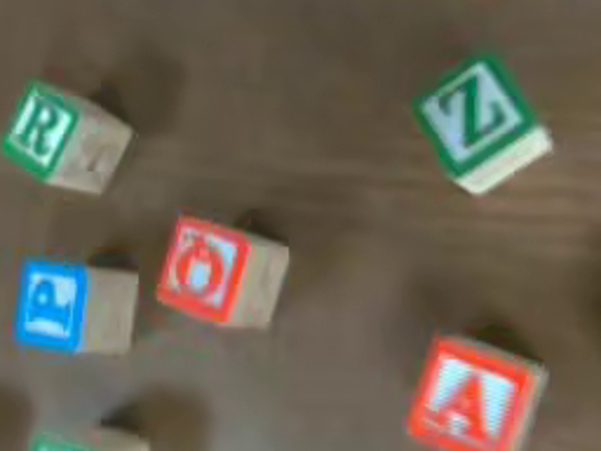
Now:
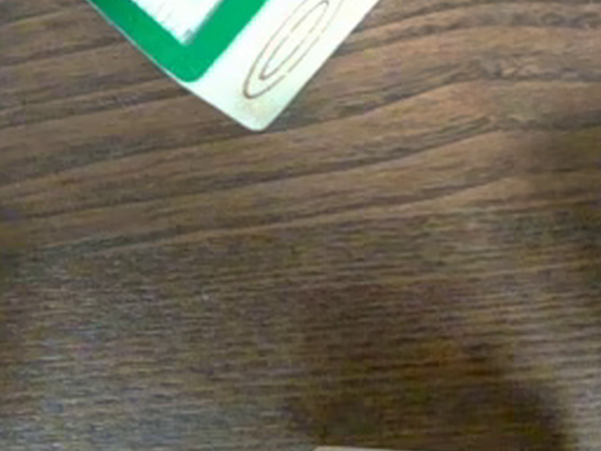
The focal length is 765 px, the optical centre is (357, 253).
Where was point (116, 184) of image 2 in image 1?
[408, 201]
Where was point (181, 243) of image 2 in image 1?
[429, 234]
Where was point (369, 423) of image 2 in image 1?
[487, 335]
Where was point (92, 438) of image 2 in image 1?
[367, 306]
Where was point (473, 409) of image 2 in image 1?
[534, 342]
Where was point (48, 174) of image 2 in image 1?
[379, 188]
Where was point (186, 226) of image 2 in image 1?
[433, 228]
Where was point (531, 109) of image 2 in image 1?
[599, 219]
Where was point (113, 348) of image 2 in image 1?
[387, 271]
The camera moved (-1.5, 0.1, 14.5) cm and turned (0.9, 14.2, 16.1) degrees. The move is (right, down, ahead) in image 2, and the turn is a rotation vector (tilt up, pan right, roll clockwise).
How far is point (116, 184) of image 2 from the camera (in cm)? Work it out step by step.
Same point in image 1: (408, 201)
Lens distortion: small
With the camera's turn undone = (408, 201) rotated by (-0.9, -14.2, -16.1) degrees = (204, 227)
Shift in x = 204 - 116 = 88 px
Pixels from centre = 204 - 357 = -153 px
Depth = (focal length × move right - pixels from centre × move ahead) / shift = (765 × (-1.5) - (-153) × 14.5) / 88 = (-1147.5 - (-2218.5)) / 88 = 1071 / 88 = 12.2 cm
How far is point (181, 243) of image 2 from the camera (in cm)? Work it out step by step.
Same point in image 1: (429, 234)
Lens distortion: small
With the camera's turn undone = (429, 234) rotated by (-0.9, -14.2, -16.1) degrees = (234, 253)
Shift in x = 234 - 181 = 53 px
Pixels from centre = 234 - 357 = -123 px
Depth = (focal length × move right - pixels from centre × move ahead) / shift = (765 × (-1.5) - (-123) × 14.5) / 53 = (-1147.5 - (-1783.5)) / 53 = 636 / 53 = 12.0 cm
